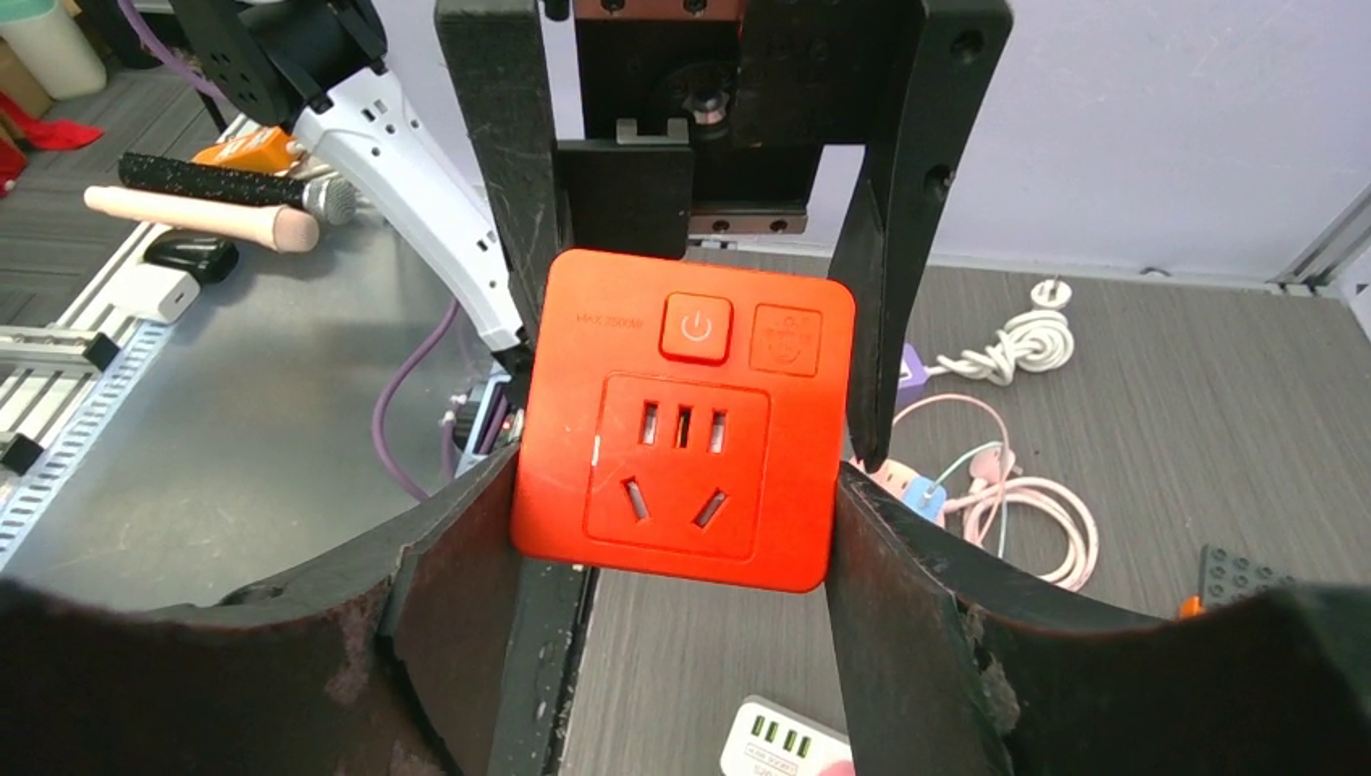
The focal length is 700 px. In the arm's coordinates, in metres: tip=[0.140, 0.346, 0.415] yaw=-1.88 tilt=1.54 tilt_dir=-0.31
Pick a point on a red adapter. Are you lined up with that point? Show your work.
Red adapter: pixel (683, 421)
Going straight down, the gripper lands at: (674, 469)
Offset right in the image ≈ 0.001 m
Offset up in the image ≈ -0.003 m
Image right, in the arm's axes = (cos(yaw), sin(yaw)) = (cos(-1.88), sin(-1.88)) = (-0.304, -0.953)
Image up, in the arm's axes = (-sin(yaw), cos(yaw)) = (0.953, -0.304)
Move = offset right * image right + offset up * image up = 0.001 * (-0.304, -0.953) + (-0.003) * (0.953, -0.304) = (-0.003, 0.000) m
Target = tip + move = (0.140, 0.346) + (-0.003, 0.000) = (0.137, 0.346) m
Length of the move = sqrt((-0.003)^2 + 0.000^2) = 0.003 m
Lined up (within 0.02 m)? 0.003 < 0.02, so yes
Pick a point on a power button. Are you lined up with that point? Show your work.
Power button: pixel (697, 319)
Going straight down, the gripper lands at: (674, 469)
Offset right in the image ≈ 0.004 m
Offset up in the image ≈ 0.012 m
Image right, in the arm's axes = (cos(yaw), sin(yaw)) = (cos(-1.88), sin(-1.88)) = (-0.304, -0.953)
Image up, in the arm's axes = (-sin(yaw), cos(yaw)) = (0.953, -0.304)
Move = offset right * image right + offset up * image up = 0.004 * (-0.304, -0.953) + 0.012 * (0.953, -0.304) = (0.010, -0.007) m
Target = tip + move = (0.140, 0.346) + (0.010, -0.007) = (0.150, 0.339) m
Length of the move = sqrt(0.010^2 + (-0.007)^2) = 0.012 m
Lined up (within 0.02 m)? 0.012 < 0.02, so yes
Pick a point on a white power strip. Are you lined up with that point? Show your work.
White power strip: pixel (783, 744)
Going straight down, the gripper lands at: (674, 469)
Offset right in the image ≈ 0.071 m
Offset up in the image ≈ 0.013 m, after correcting for the viewing angle (in raw pixels, the point is below the landing spot)
Image right, in the arm's axes = (cos(yaw), sin(yaw)) = (cos(-1.88), sin(-1.88)) = (-0.304, -0.953)
Image up, in the arm's axes = (-sin(yaw), cos(yaw)) = (0.953, -0.304)
Move = offset right * image right + offset up * image up = 0.071 * (-0.304, -0.953) + 0.013 * (0.953, -0.304) = (-0.009, -0.072) m
Target = tip + move = (0.140, 0.346) + (-0.009, -0.072) = (0.131, 0.274) m
Length of the move = sqrt((-0.009)^2 + (-0.072)^2) = 0.073 m
Lined up (within 0.02 m)? 0.073 >= 0.02, so no
